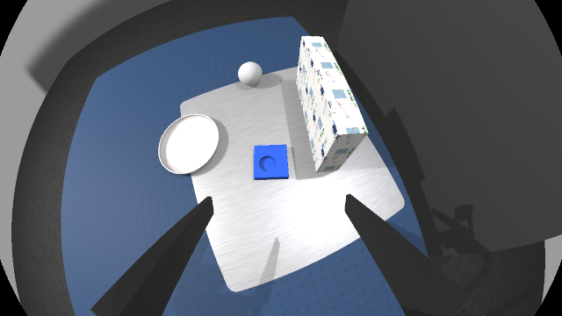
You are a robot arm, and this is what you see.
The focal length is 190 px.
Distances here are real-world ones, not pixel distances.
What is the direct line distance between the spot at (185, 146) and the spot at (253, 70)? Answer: 21.5 cm
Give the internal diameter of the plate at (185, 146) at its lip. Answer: 13.2 cm
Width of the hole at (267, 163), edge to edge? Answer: 3.0 cm
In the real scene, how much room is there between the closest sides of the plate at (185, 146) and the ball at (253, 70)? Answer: 11.3 cm
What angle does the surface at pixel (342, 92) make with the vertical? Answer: 90 degrees
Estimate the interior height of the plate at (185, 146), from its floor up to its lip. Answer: 1.1 cm
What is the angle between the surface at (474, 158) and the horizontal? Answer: 90 degrees
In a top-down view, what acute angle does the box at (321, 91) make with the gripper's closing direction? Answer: 84 degrees
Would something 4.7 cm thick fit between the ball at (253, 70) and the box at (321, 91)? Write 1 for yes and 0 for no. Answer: 1
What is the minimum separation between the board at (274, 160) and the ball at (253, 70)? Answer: 15.7 cm
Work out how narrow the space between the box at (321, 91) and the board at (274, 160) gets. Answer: 4.8 cm
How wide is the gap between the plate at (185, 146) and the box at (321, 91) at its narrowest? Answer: 17.5 cm
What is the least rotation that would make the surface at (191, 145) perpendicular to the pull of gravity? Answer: 0 degrees
